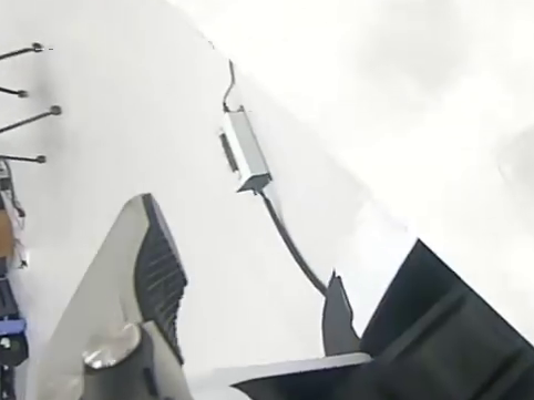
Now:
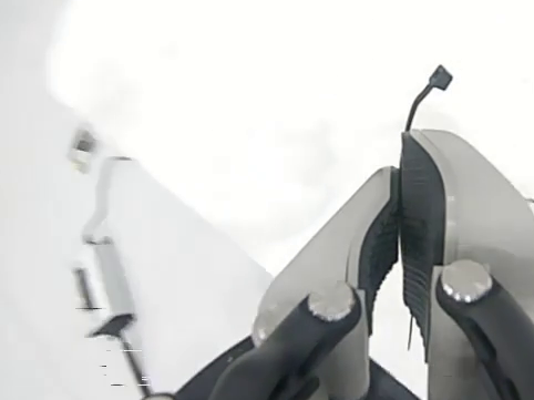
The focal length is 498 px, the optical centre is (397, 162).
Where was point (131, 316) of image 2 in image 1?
[267, 175]
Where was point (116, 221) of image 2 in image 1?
[245, 91]
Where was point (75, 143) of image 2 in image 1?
hidden
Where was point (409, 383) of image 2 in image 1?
[486, 290]
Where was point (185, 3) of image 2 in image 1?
out of view
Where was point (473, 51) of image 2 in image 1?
out of view
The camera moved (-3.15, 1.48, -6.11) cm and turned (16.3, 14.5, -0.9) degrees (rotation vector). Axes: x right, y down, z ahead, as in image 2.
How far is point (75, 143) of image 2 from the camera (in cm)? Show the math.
Same point in image 1: hidden, so can't triangulate
Depth ~ 168.5 cm
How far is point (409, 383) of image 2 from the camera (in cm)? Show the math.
Same point in image 1: (486, 290)
Lens distortion: small
Without the rotation = (486, 290) rotated by (-16.3, -14.5, 0.9) degrees = (358, 456)
Disparity in y = 456 - 383 = 73 px
Pixels from centre = 456 - 162 = 294 px
Depth = (focal length * move down - pixels from centre * move ahead) / disparity = (498 * 1.48 - 294 * (-6.11)) / 73 = (737.04 - (-1796.34)) / 73 = 2533.38 / 73 = 34.7 cm
